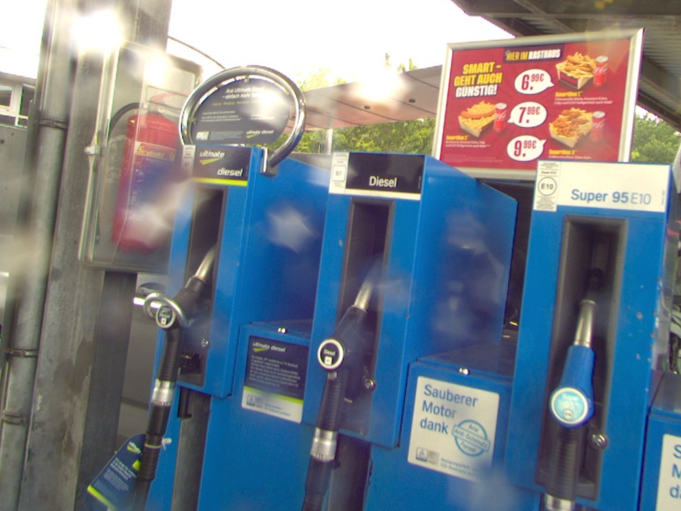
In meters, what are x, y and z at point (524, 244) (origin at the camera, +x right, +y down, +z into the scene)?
(0.46, -0.03, 1.58)

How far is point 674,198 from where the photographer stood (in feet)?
4.32

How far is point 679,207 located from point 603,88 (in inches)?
14.0

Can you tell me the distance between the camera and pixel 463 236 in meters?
1.31

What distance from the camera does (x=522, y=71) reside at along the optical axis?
49.8 inches

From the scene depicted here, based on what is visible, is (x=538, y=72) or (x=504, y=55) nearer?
(x=504, y=55)

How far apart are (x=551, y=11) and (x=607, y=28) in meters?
0.21

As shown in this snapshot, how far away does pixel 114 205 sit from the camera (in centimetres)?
188

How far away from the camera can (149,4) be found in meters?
1.89

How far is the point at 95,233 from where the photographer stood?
2020 millimetres

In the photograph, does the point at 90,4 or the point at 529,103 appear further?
the point at 90,4

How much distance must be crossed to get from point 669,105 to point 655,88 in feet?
0.35

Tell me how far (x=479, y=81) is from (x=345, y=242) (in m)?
0.51

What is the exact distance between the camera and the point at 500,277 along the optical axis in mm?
1571

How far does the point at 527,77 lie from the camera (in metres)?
1.30

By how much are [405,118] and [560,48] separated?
1419 cm

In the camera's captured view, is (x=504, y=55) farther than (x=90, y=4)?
No

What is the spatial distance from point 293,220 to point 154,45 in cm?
88

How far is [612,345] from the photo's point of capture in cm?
223

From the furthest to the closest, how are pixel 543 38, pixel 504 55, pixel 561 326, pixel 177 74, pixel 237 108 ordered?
pixel 561 326 > pixel 177 74 > pixel 237 108 > pixel 543 38 > pixel 504 55

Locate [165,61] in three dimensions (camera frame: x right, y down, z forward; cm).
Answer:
(-53, -56, 188)

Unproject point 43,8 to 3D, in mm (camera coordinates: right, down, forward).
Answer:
(-988, -791, 2075)

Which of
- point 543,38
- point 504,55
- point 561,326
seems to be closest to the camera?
point 504,55
